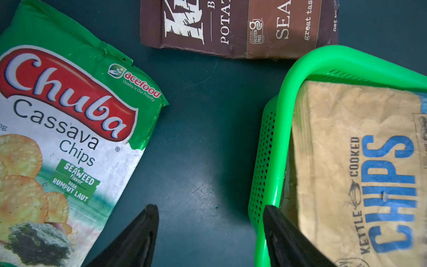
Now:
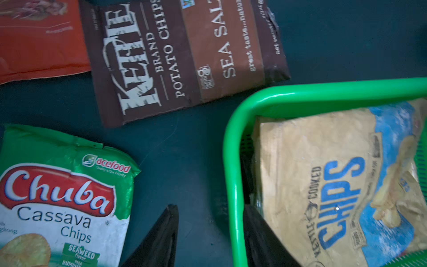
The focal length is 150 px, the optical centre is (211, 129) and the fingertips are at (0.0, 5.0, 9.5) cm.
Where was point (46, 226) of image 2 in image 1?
[44, 133]
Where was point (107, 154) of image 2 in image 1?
[137, 72]
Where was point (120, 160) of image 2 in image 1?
[150, 83]
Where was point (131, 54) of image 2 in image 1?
out of view
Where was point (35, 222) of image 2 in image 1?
[33, 124]
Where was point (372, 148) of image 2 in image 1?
[420, 129]
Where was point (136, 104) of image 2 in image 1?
[179, 31]
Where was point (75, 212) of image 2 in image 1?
[83, 127]
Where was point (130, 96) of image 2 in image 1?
[175, 20]
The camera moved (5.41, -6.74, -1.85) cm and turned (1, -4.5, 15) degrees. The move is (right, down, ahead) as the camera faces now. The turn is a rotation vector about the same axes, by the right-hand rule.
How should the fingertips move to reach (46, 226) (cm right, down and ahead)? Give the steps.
In image 1: (44, 133)
Lens distortion: small, but non-square pixels can throw off triangulation
Estimated depth ~ 19.7 cm
Right of the camera ~ -21.8 cm
Down from the camera ~ 12.0 cm
From the fingertips = (right, down, depth) - fingertips = (-21.8, 12.0, 19.7) - (0.0, 5.0, 9.5) = (-21.8, 7.0, 10.2) cm
If I closed now, would that point be between the fingertips? no
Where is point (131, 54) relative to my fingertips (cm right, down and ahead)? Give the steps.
In image 1: out of view, so can't triangulate
Estimated depth ~ 21.3 cm
Right of the camera ~ -11.3 cm
Down from the camera ~ -10.0 cm
From the fingertips = (right, down, depth) - fingertips = (-11.3, -10.0, 21.3) - (0.0, 5.0, 9.5) = (-11.3, -15.0, 11.8) cm
If I closed now, would that point be between the fingertips? no
